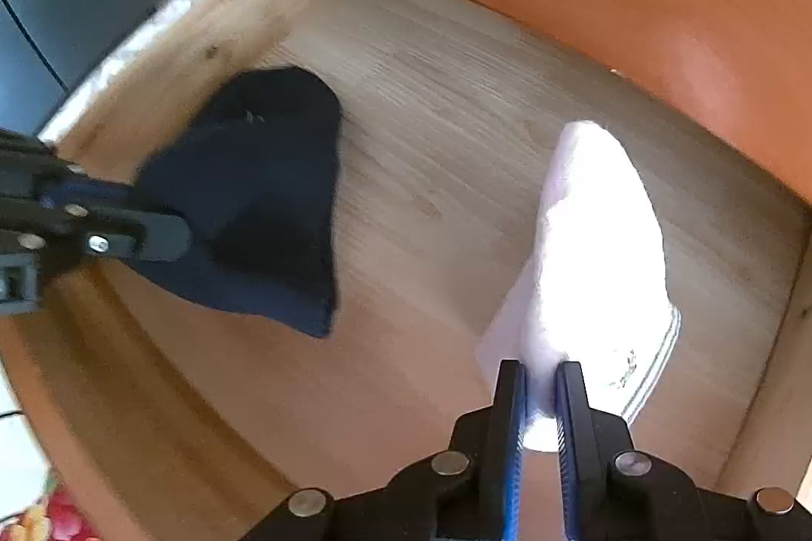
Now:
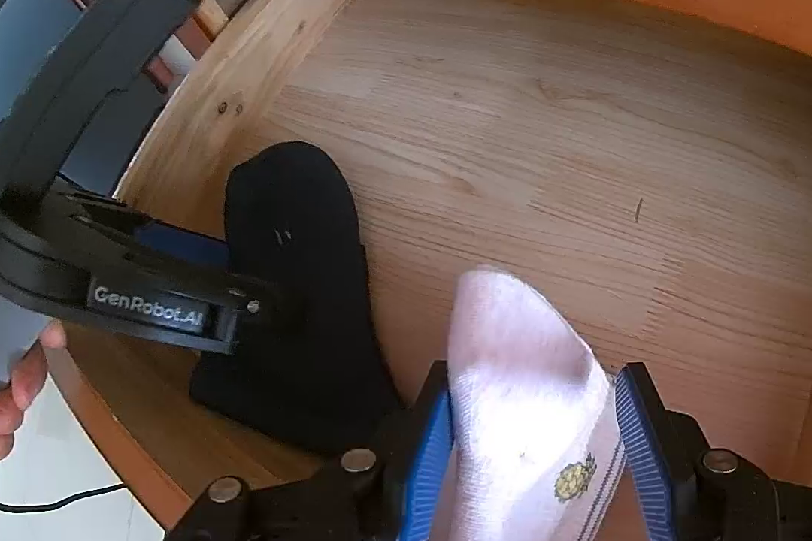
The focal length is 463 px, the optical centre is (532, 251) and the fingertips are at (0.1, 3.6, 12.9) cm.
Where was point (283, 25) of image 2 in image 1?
out of view
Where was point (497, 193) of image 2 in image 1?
[459, 226]
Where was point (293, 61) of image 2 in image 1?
[294, 24]
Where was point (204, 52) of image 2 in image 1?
out of view
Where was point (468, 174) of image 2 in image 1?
[437, 199]
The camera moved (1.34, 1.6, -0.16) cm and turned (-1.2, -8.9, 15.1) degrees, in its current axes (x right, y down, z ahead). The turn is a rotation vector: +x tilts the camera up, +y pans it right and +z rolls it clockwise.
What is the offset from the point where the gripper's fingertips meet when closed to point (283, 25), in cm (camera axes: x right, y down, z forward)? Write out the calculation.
Same point in image 1: out of view, so can't triangulate
Estimated depth ~ 23.9 cm
Right of the camera ~ -16.0 cm
Down from the camera ~ -14.6 cm
From the fingertips = (right, down, depth) - fingertips = (-16.0, -14.6, 23.9) - (0.1, 3.6, 12.9) = (-16.1, -18.2, 11.0) cm
Between the fingers? no
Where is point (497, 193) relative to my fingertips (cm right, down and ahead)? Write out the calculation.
Same point in image 1: (459, 226)
Lens distortion: small
With the camera's turn undone = (459, 226) rotated by (1.2, 8.9, -15.1) degrees = (525, 227)
Parallax in y = 227 - 193 = 34 px
Pixels from centre = 227 - 251 = -24 px
Depth = (focal length * move down - pixels from centre * move ahead) / parallax = (463 * 1.6 - (-24) * (-0.16)) / 34 = (740.8 - 3.84) / 34 = 736.96 / 34 = 21.7 cm
Right of the camera = (x - centre x) * depth / focal length = (497 - 532) * 21.7 / 463 = -1.6 cm
Down from the camera = (y - centre y) * depth / focal length = (193 - 251) * 21.7 / 463 = -2.7 cm
From the fingertips = (right, down, depth) - fingertips = (-1.6, -2.7, 21.7) - (0.1, 3.6, 12.9) = (-1.7, -6.3, 8.8) cm
Between the fingers? no
